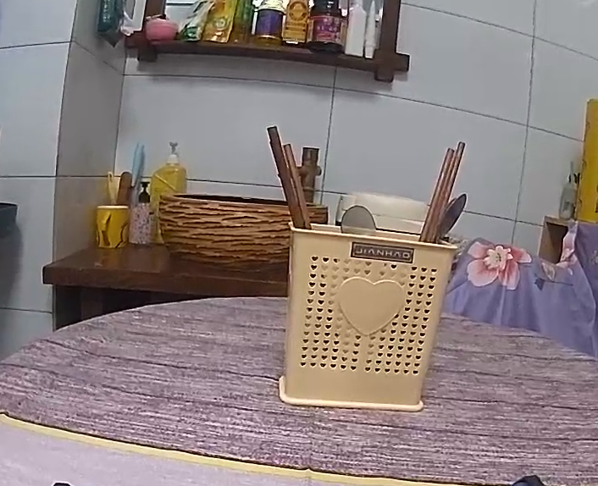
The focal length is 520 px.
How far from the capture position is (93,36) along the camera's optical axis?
111.7 cm

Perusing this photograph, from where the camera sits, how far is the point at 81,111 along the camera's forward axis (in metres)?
1.13

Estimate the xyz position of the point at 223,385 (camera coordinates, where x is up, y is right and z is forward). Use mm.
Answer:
(-132, -71, 470)

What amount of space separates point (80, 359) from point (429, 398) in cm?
35.8

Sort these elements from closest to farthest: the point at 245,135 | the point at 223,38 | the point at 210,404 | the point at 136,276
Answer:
the point at 210,404 → the point at 136,276 → the point at 223,38 → the point at 245,135

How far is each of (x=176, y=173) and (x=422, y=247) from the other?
1.05 metres

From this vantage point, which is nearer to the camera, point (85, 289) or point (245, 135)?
point (85, 289)

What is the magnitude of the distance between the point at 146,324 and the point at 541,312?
30.68 inches

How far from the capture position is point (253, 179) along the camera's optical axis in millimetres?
1453

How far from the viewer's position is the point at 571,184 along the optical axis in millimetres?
1445

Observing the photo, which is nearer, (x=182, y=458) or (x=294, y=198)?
(x=182, y=458)

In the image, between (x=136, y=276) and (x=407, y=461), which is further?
(x=136, y=276)

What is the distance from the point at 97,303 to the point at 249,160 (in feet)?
2.03

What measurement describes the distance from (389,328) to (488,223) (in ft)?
3.86

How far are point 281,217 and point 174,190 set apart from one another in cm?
43.9

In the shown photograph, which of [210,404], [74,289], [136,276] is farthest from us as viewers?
[74,289]

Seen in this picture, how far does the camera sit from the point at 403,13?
1418 millimetres

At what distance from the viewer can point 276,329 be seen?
670mm

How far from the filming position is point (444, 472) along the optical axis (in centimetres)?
34.6

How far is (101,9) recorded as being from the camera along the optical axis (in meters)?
1.10

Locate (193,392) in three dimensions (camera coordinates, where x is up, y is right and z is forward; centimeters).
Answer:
(-13.3, -9.6, 44.8)

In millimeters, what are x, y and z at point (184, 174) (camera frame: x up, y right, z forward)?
(193, -312, 1405)

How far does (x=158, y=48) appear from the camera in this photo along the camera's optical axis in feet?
4.41
